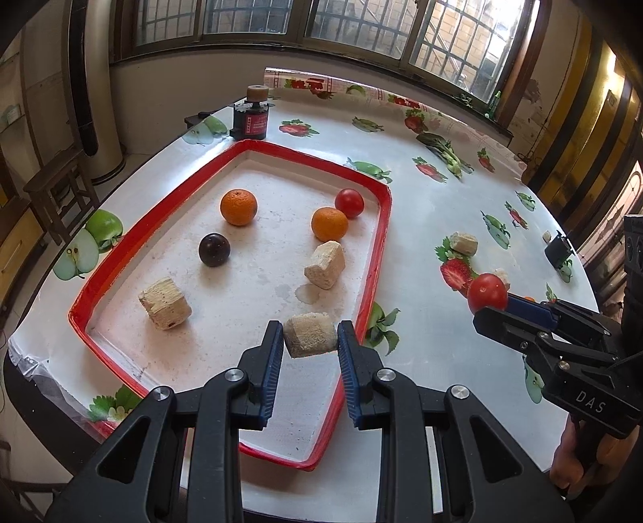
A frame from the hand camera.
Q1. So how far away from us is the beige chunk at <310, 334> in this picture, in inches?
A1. About 4.4 in.

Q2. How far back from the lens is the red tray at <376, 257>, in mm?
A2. About 216 mm.

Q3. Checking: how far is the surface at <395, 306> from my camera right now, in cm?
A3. About 21.5 cm.

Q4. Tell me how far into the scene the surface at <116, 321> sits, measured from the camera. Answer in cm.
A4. About 15.2 cm.

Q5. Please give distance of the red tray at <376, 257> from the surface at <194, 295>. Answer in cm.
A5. About 15.9 cm.

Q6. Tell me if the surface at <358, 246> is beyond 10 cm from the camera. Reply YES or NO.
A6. YES.

